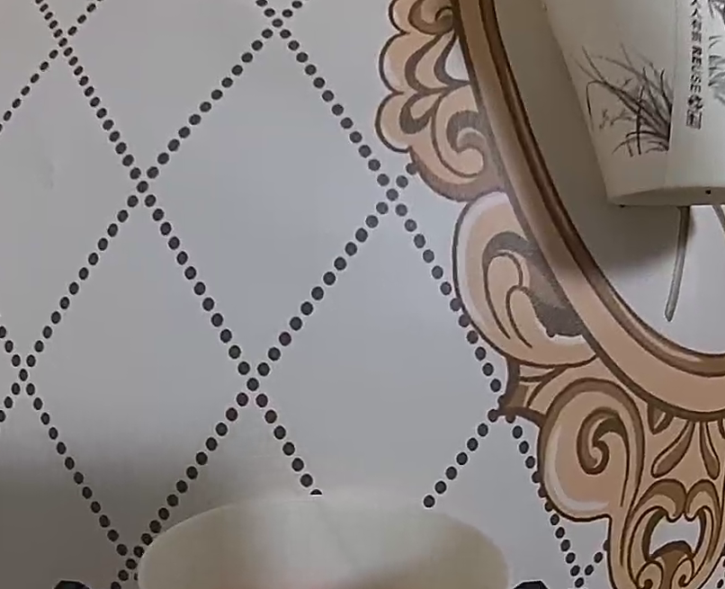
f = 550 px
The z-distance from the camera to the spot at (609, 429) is 15 cm.
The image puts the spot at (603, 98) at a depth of 13 cm.
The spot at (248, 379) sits 15 cm from the camera.
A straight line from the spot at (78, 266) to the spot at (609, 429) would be 16 cm long.
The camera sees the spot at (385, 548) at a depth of 14 cm.
